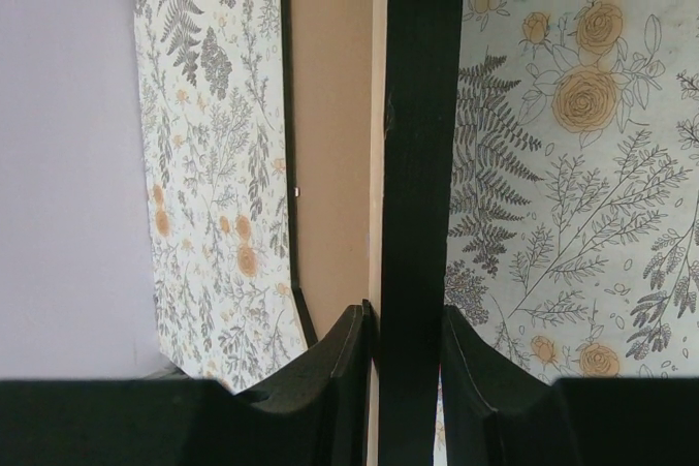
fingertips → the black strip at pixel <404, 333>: 2.3 cm
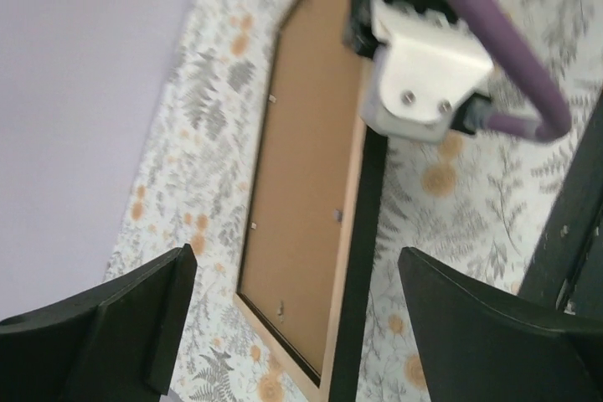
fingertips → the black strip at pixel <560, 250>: 31.7 cm
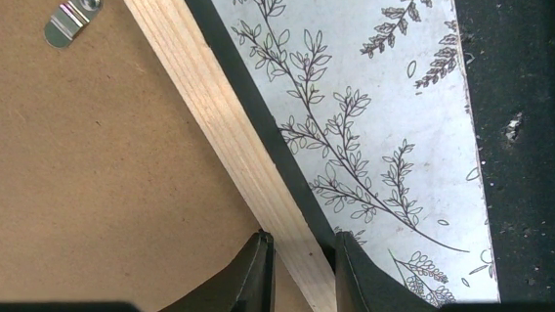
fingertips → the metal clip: 9.9 cm
